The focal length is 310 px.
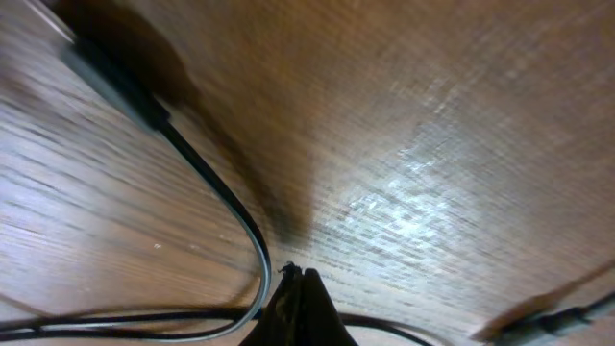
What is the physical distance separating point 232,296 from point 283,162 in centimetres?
7.1

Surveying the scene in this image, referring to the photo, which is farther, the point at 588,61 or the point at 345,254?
the point at 345,254

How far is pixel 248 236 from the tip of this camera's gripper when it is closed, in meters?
0.023

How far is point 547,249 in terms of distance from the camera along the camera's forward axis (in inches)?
4.00

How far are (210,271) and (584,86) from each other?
118 millimetres

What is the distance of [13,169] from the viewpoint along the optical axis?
82 millimetres

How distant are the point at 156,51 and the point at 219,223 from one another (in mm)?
52

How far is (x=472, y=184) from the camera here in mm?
84

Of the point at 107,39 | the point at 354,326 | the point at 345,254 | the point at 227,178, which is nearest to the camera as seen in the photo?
the point at 107,39

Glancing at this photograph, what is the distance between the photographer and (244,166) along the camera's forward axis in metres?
0.080

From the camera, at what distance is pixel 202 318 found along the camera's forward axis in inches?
5.27

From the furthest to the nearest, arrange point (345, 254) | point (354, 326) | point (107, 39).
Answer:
point (354, 326) → point (345, 254) → point (107, 39)

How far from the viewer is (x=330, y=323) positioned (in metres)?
0.062

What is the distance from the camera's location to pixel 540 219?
0.304 ft

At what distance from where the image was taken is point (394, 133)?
74 millimetres

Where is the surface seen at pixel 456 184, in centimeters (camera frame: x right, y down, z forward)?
(4.0, 0.3, 8.4)

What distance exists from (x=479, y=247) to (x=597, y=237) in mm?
36

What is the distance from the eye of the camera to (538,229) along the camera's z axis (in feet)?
0.313

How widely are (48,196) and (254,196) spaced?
2.32 inches

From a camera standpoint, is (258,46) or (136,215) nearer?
(258,46)

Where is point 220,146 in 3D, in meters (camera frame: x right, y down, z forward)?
(-0.021, -0.007, 0.076)

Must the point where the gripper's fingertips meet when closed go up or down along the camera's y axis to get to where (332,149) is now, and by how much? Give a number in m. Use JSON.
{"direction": "up", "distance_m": 0.040}

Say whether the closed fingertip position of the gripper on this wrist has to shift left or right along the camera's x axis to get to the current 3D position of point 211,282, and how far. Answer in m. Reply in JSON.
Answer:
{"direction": "left", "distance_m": 0.035}

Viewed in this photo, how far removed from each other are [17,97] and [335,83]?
0.231 feet

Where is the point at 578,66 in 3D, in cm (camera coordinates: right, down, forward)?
(5.5, -2.2, 6.3)

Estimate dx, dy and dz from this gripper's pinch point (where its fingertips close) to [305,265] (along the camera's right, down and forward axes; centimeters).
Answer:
(0.0, -0.2, 1.3)

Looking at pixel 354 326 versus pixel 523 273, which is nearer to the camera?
pixel 523 273
